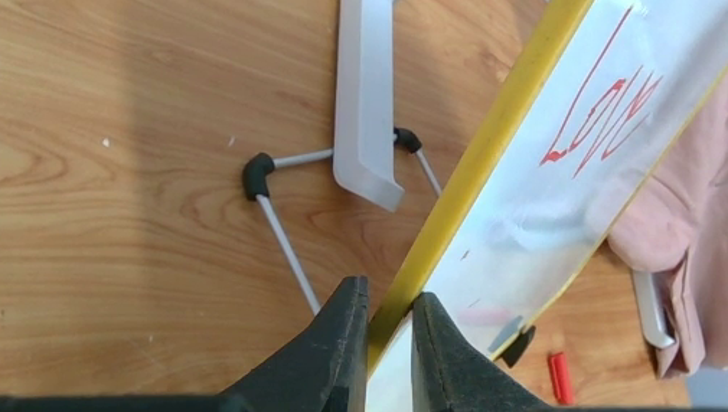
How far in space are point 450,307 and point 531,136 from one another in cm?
5.7

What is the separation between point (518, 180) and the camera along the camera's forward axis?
0.145 meters

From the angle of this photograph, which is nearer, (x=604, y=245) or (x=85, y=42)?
(x=85, y=42)

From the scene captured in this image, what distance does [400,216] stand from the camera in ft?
1.267

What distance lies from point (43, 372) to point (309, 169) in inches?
6.57

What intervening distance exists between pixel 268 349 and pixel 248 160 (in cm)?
9.0

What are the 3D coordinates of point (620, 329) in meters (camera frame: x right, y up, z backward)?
(0.268, -0.129, -0.633)

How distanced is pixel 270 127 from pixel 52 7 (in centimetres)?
11.0

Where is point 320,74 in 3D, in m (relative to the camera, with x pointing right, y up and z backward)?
(-0.025, 0.076, -0.365)

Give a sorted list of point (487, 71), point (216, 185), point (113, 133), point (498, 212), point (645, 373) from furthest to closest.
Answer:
point (645, 373) > point (487, 71) > point (216, 185) > point (113, 133) > point (498, 212)

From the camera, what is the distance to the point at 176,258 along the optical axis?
0.836 ft

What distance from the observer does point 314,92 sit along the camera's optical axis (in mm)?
356

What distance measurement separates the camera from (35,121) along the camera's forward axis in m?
0.227

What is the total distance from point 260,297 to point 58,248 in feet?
0.294

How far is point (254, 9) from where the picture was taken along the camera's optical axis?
1.108 feet

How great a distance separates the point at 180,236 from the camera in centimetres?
26.0

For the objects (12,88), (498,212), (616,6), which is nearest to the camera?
(616,6)

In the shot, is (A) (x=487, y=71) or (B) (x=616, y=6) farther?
(A) (x=487, y=71)

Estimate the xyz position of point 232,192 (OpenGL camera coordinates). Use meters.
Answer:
(-0.059, 0.006, -0.288)

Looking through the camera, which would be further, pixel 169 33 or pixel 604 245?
pixel 604 245

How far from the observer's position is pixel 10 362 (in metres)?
0.197

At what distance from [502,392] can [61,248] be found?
0.186m

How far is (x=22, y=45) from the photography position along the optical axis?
0.232 meters
